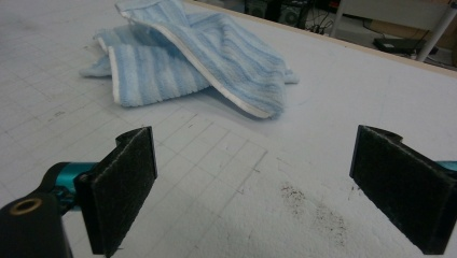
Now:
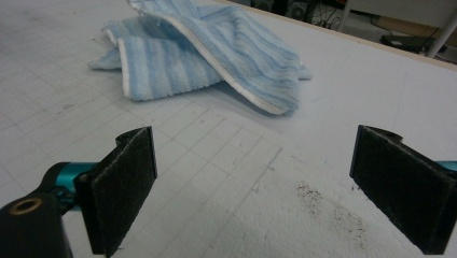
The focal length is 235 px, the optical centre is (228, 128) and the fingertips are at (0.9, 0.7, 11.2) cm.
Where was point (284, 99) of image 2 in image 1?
[269, 103]
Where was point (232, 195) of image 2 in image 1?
[218, 196]
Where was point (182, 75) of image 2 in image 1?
[171, 81]
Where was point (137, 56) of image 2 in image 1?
[127, 63]
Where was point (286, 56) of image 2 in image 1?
[272, 61]
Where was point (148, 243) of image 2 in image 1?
[135, 244]
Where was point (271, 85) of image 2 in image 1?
[257, 90]
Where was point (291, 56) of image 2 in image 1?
[277, 61]
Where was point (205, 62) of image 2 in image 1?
[193, 69]
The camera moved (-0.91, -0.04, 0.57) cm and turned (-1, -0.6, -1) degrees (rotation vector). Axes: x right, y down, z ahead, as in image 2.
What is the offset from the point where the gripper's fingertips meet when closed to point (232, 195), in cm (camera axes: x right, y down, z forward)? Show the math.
Match in image 1: (218, 196)
Lens distortion: small
Corrected for the turn = (218, 196) rotated by (1, 0.6, 1) degrees = (219, 191)
Parallax in x = 219 − 232 = -13 px
Pixels from centre = 219 − 228 = -9 px
Depth = (focal length × move right − pixels from centre × move ahead) / parallax = (235 × (-0.91) − (-9) × 0.57) / (-13) = (-213.85 − (-5.13)) / (-13) = -208.72 / (-13) = 16.1 cm
Right of the camera = (x − centre x) × depth / focal length = (232 − 228) × 16.1 / 235 = 0.3 cm
Down from the camera = (y − centre y) × depth / focal length = (195 − 128) × 16.1 / 235 = 4.6 cm
From the fingertips = (right, down, depth) − fingertips = (0.3, 4.6, 16.1) − (0.9, 0.7, 11.2) = (-0.6, 3.9, 4.9) cm
Is that point where the fingertips would close? no
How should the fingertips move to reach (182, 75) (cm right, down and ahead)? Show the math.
Match in image 1: (171, 81)
Lens distortion: small
Corrected for the turn = (171, 81) rotated by (1, 0.6, 1) degrees = (174, 76)
Parallax in x = 174 − 182 = -8 px, too small to triangulate
Estimated depth ≈ 23.2 cm
Right of the camera = (x − centre x) × depth / focal length = (182 − 228) × 23.2 / 235 = -4.5 cm
Down from the camera = (y − centre y) × depth / focal length = (75 − 128) × 23.2 / 235 = -5.2 cm
From the fingertips = (right, down, depth) − fingertips = (-4.5, -5.2, 23.2) − (0.9, 0.7, 11.2) = (-5.4, -5.9, 12.0) cm
Is that point where the fingertips would close? no
